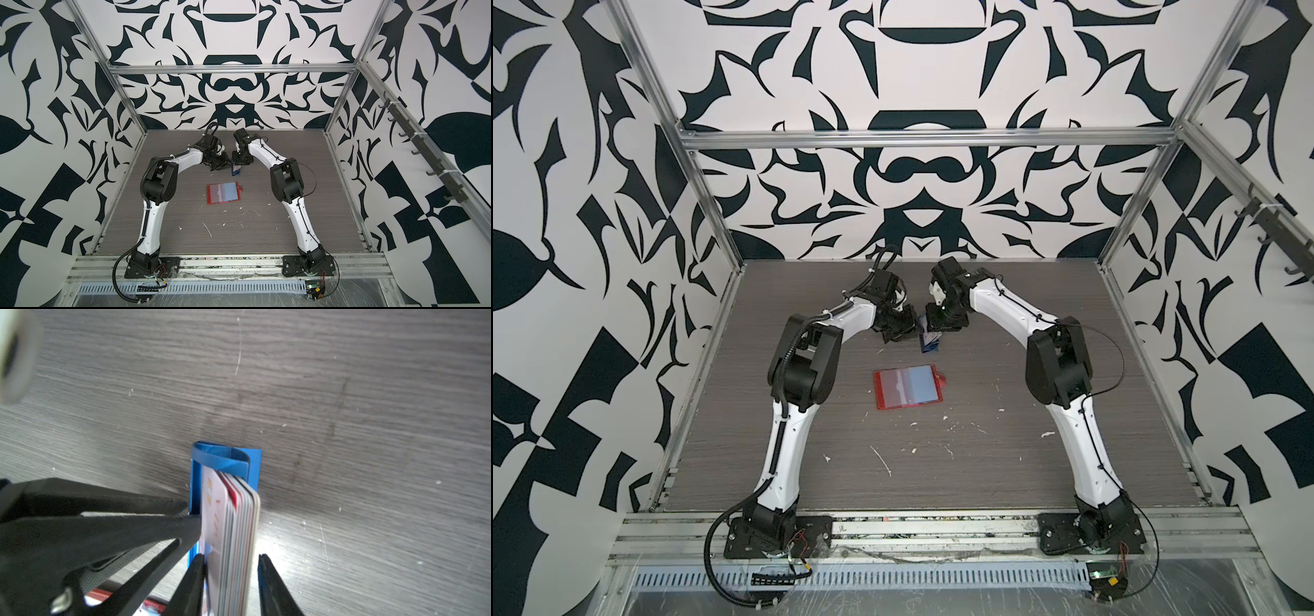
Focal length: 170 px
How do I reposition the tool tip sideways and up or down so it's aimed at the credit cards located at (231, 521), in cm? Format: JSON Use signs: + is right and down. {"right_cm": -0.1, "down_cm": -3.5}
